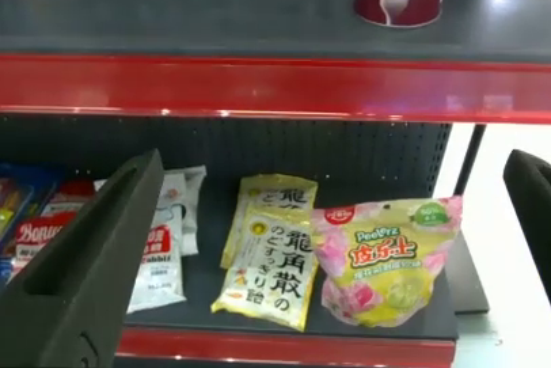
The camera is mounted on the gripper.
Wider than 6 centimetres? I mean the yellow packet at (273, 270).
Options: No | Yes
Yes
